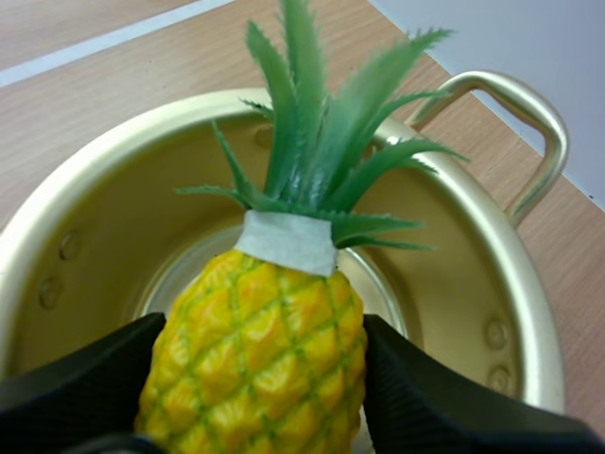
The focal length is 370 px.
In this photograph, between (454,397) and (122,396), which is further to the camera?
(122,396)

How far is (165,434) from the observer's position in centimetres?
7.8

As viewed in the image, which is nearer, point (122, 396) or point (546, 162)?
point (122, 396)

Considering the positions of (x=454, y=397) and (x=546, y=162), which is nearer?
(x=454, y=397)

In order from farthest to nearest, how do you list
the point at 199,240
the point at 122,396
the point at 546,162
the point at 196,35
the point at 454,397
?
the point at 196,35 → the point at 199,240 → the point at 546,162 → the point at 122,396 → the point at 454,397

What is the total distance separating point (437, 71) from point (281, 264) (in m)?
0.222

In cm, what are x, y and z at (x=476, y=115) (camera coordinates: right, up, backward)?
(11.1, 7.4, -23.5)

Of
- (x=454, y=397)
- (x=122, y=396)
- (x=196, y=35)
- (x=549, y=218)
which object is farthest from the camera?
(x=196, y=35)

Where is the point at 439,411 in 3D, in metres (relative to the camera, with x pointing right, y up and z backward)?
(0.023, -0.031, -0.062)

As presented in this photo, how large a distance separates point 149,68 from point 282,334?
0.212 metres

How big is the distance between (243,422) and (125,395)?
38 mm

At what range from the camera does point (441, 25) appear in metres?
0.240

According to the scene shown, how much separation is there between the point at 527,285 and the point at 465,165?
12.7 cm

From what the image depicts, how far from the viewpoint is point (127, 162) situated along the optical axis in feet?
0.395

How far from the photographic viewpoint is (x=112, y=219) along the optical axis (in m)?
0.129

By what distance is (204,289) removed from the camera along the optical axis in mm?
86

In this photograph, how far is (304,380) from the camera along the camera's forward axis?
0.252 feet

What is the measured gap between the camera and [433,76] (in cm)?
24.7

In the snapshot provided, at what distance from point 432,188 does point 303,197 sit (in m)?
0.055

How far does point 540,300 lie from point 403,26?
0.231 m

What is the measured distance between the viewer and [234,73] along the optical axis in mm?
230

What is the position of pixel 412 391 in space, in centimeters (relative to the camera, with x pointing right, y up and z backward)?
(2.2, -3.2, -7.3)

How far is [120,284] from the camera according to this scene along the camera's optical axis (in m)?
0.147
